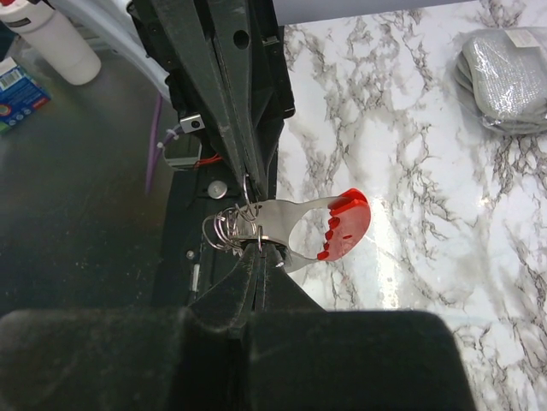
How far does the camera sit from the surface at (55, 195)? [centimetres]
55.0 centimetres
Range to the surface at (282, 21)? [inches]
25.3 inches
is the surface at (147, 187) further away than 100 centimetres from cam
no
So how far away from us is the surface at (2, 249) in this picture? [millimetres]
526 millimetres
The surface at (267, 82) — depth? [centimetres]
20.2 centimetres
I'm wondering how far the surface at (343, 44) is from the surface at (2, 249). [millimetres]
651 millimetres
